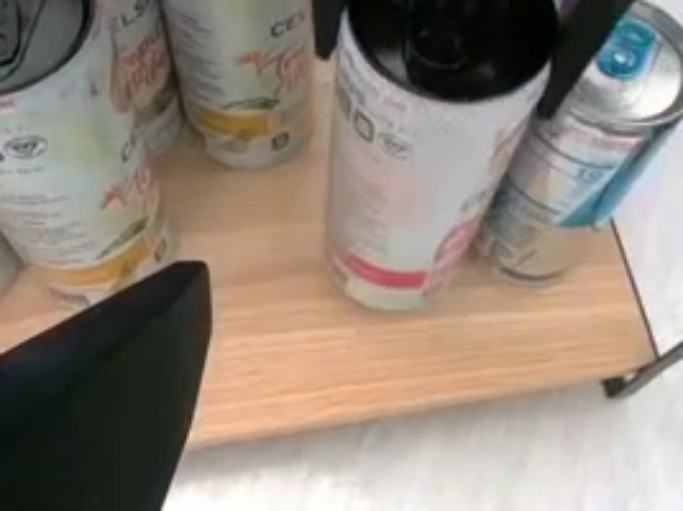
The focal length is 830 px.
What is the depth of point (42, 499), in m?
0.066
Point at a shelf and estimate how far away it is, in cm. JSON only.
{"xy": [333, 361], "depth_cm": 33.3}
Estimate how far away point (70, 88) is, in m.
0.216
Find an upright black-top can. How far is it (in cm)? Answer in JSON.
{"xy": [438, 121], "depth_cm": 20.8}
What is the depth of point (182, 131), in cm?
37.5
